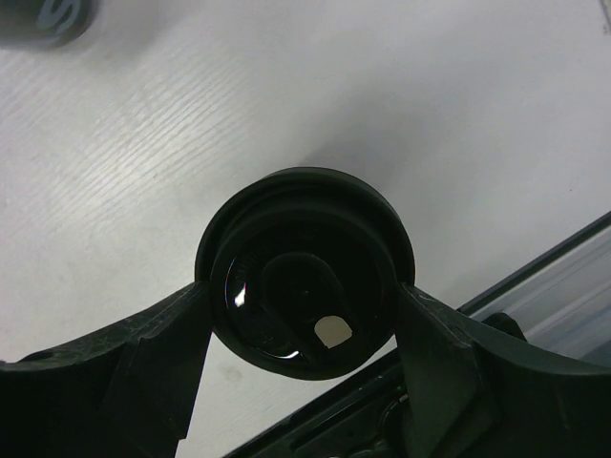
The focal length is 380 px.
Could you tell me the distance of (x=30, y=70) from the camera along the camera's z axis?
0.21m

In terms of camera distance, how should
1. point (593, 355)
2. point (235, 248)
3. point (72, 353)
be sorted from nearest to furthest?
point (72, 353) → point (235, 248) → point (593, 355)

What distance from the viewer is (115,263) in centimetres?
24.1

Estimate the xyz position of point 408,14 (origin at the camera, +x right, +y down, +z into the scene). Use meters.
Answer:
(0.061, -0.124, 0.217)

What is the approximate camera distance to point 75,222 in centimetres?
23.2

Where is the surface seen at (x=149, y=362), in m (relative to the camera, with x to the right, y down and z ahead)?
(-0.037, 0.032, 0.089)

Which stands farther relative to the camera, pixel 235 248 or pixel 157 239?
pixel 157 239

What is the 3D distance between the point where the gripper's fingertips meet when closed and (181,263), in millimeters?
123

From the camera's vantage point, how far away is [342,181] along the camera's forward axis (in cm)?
13.5

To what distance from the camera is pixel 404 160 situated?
240 mm

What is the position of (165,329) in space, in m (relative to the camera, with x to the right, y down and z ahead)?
(-0.036, 0.027, 0.098)

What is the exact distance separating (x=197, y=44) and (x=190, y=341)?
16.9 cm

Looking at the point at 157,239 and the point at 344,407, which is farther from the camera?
the point at 344,407

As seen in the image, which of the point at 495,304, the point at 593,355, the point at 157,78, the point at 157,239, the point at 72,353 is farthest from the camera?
the point at 593,355

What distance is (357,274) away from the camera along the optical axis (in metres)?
0.14

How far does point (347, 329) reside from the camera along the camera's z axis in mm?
142

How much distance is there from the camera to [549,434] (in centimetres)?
5.7

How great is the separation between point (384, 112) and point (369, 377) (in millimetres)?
190

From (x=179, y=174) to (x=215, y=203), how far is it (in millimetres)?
28

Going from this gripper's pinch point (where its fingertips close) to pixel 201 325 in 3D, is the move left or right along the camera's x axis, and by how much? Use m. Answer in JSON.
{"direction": "left", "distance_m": 0.033}

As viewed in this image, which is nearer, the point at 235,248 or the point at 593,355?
the point at 235,248

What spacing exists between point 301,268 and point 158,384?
0.196 feet

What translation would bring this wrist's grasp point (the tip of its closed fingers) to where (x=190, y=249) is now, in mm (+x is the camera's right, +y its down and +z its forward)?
(-70, -5, 94)

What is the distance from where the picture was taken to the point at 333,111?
22.8 centimetres

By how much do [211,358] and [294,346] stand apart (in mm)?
145

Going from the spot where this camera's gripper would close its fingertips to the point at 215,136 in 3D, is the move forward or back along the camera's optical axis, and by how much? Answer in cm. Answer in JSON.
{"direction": "forward", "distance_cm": 7.7}

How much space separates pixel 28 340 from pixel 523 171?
0.35 meters
